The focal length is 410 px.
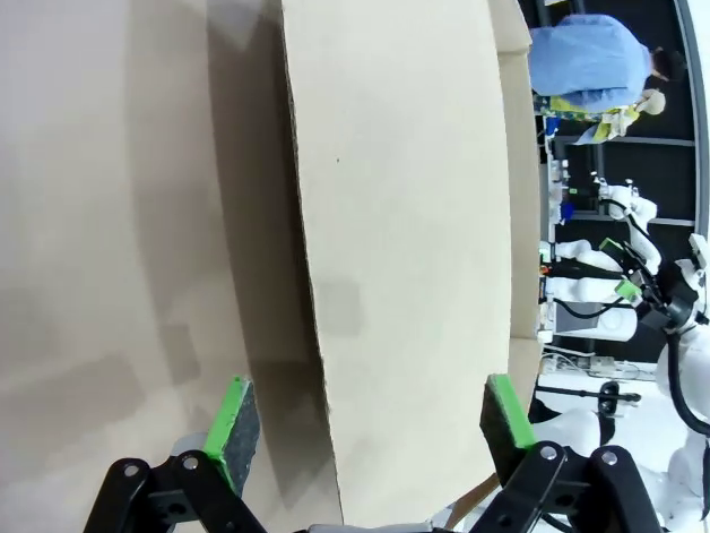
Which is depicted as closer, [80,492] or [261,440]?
[80,492]

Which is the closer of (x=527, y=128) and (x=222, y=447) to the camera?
(x=222, y=447)

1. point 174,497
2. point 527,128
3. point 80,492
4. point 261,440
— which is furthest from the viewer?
point 527,128

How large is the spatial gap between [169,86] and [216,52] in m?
0.03

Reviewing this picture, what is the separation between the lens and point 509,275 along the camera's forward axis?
8.77 inches

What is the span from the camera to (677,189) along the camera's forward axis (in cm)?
324.3

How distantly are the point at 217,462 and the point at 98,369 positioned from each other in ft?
0.20

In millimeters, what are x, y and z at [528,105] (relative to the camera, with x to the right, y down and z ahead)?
(197, -183, 413)

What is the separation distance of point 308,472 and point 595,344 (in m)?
5.04

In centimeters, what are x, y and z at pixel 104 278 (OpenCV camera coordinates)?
(-8.8, 0.4, 12.6)

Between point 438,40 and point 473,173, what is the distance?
6.9cm

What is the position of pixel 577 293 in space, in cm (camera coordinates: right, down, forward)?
(119.9, 14.2, 198.9)

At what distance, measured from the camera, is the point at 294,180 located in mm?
218

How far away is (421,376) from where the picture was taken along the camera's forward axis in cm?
19.4

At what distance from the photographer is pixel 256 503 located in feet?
0.63

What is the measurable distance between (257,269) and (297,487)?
138 millimetres

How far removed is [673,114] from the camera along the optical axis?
308.3cm

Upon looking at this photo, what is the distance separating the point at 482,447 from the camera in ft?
0.78

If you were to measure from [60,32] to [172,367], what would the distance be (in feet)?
0.45

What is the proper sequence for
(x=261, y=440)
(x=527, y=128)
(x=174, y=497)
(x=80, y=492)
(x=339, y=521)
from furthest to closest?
(x=527, y=128) > (x=339, y=521) > (x=261, y=440) > (x=80, y=492) > (x=174, y=497)

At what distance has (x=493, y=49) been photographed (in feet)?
0.64

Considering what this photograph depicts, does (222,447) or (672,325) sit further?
(672,325)

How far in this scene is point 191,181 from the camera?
0.16 m
